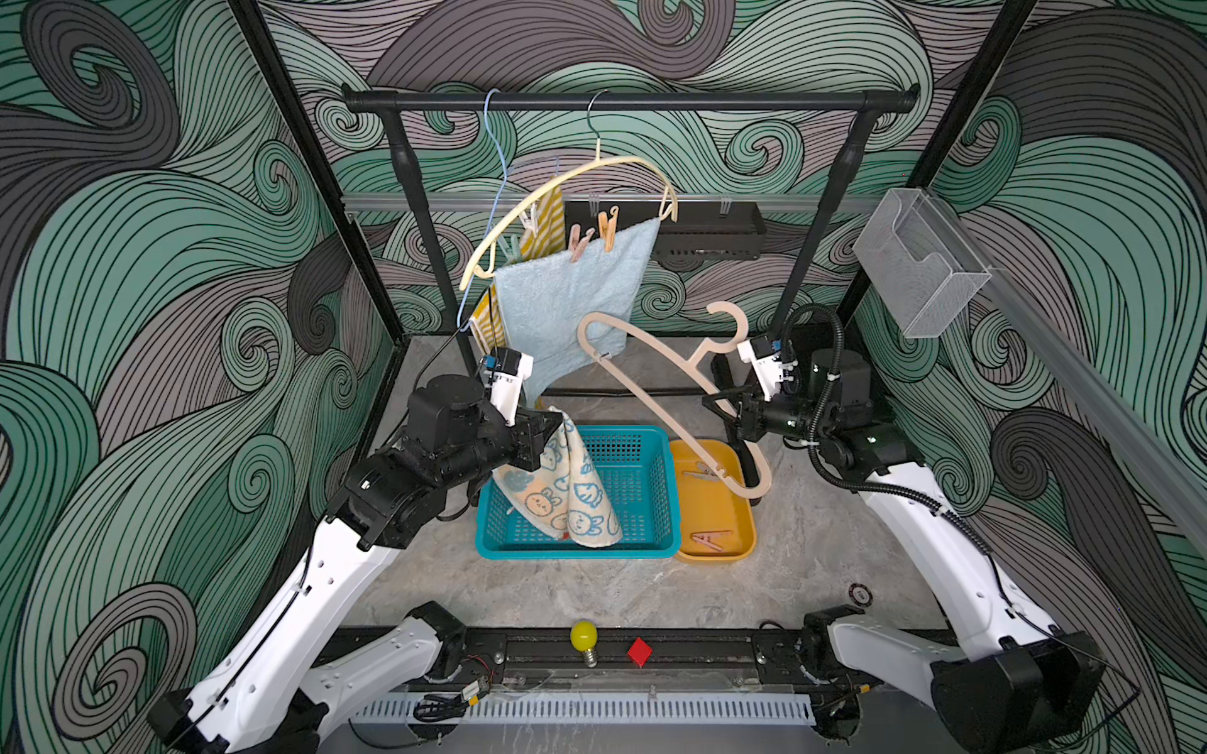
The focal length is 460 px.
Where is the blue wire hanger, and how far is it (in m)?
(484, 240), 0.553 m
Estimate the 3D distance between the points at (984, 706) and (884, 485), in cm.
19.5
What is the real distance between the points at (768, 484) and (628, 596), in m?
0.336
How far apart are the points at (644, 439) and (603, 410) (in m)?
0.179
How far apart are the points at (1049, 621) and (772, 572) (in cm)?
47.5
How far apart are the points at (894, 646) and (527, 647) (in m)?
0.533
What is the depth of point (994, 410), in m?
0.781
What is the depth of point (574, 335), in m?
0.838
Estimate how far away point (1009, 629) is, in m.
0.391
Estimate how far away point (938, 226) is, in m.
0.877
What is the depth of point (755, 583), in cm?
83.3
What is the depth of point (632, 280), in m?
0.785
